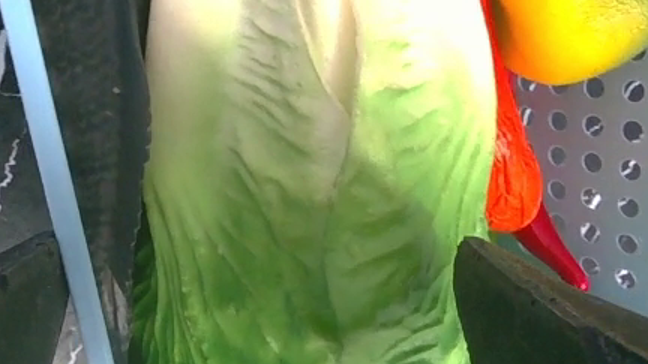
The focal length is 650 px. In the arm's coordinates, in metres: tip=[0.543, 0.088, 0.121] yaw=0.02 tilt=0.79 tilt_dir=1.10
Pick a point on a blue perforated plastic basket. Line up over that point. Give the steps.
Blue perforated plastic basket: pixel (602, 122)
Going straight down, the gripper lands at: (260, 251)
Gap right in the picture ~ 0.136 m
Gap up in the picture ~ 0.021 m
Picture right, in the arm's axes = (cos(yaw), sin(yaw)) = (cos(0.02), sin(0.02)) = (1.000, 0.020)
Picture up, in the arm's axes = (-sin(yaw), cos(yaw)) = (-0.020, 1.000)
Move = gap right * picture right + gap up * picture up = 0.136 * (1.000, 0.020) + 0.021 * (-0.020, 1.000) = (0.136, 0.024) m
Target = tip + move = (0.543, 0.088) + (0.136, 0.024) = (0.679, 0.112) m
Length of the move = sqrt(0.136**2 + 0.024**2) = 0.138 m
Lined up before moving (within 0.02 m)? 0.138 >= 0.02, so no
